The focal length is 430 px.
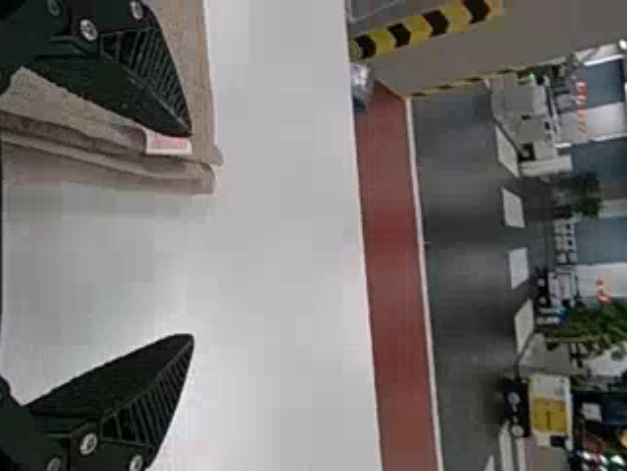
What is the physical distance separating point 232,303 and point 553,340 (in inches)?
342.12

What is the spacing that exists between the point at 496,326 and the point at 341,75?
5137 mm

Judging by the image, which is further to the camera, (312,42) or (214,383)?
(312,42)

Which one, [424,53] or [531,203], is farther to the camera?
[531,203]

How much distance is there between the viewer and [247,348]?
315 millimetres

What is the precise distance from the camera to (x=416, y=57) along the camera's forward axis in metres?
2.262

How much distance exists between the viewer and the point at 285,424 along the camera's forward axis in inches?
13.33

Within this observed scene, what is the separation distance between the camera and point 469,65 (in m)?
2.368

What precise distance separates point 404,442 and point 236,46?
2.652m

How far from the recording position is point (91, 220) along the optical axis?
0.233 m

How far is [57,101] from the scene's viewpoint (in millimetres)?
216

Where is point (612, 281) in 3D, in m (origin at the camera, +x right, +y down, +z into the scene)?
(9.612, 1.491, 12.718)

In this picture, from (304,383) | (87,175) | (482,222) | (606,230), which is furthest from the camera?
(606,230)

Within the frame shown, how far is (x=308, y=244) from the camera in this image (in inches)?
15.31

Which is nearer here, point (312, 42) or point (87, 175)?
point (87, 175)

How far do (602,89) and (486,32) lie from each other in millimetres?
12586

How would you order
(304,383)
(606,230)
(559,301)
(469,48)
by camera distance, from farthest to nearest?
(606,230) > (559,301) > (469,48) > (304,383)

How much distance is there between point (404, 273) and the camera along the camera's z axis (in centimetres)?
273.8

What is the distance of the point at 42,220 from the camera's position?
21.5 cm

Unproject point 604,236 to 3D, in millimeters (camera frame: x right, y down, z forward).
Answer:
(9469, 35, 12895)

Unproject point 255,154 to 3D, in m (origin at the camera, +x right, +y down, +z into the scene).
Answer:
(-0.044, -0.064, 0.340)

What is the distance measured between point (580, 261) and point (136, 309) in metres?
15.824

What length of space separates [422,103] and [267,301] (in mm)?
3370
